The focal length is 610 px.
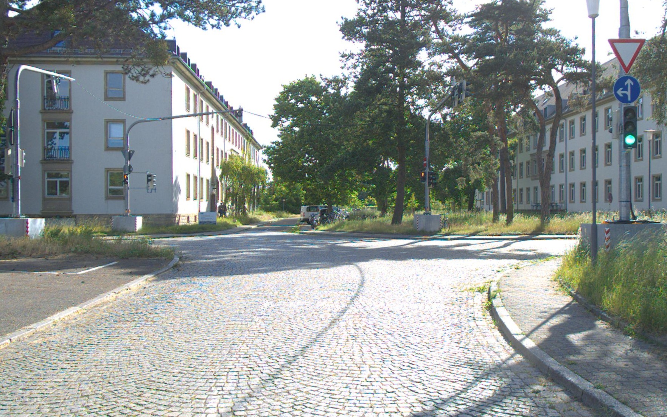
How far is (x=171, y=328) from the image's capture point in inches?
318

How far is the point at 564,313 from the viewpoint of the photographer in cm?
870

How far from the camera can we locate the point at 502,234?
109ft

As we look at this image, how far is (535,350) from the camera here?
6531mm

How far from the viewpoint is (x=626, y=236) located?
1240 centimetres

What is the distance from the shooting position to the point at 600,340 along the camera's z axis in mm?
6798

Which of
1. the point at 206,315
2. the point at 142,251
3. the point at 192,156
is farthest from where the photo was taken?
the point at 192,156

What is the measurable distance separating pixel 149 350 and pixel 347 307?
358 cm

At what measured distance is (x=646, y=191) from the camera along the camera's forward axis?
2118 inches

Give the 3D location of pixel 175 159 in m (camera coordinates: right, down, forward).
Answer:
(-11.93, -3.51, 46.49)

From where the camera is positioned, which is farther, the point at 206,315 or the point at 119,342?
the point at 206,315

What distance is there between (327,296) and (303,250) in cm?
1192

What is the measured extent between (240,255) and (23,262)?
6176 millimetres

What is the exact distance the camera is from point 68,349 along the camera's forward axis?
698 centimetres

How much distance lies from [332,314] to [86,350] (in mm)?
3447

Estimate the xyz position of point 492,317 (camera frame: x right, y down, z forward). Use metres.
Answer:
(2.38, 1.56, 9.11)

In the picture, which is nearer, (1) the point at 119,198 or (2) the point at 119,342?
(2) the point at 119,342

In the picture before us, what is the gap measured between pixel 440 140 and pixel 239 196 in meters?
33.2

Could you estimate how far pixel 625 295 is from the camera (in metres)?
7.48

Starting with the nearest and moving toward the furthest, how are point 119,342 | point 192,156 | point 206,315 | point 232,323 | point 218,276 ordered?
1. point 119,342
2. point 232,323
3. point 206,315
4. point 218,276
5. point 192,156

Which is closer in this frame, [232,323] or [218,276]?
[232,323]

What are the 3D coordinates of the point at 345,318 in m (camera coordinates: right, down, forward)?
(0.16, 1.47, 8.51)

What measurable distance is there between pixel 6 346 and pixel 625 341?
727 centimetres
